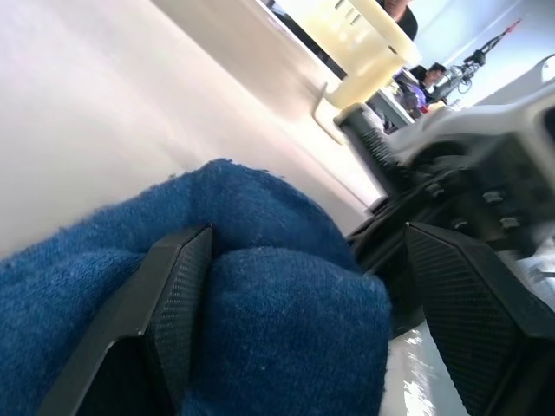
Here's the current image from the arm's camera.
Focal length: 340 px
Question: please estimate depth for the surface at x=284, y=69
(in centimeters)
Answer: about 34.1cm

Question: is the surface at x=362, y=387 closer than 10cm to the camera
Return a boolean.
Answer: true

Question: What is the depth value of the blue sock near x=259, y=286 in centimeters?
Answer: about 7.6cm

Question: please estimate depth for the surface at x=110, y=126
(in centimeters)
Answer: about 13.8cm

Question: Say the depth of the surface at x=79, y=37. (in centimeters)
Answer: about 15.9cm

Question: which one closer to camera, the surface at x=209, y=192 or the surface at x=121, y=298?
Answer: the surface at x=121, y=298

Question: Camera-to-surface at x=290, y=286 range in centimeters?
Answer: about 8.1cm

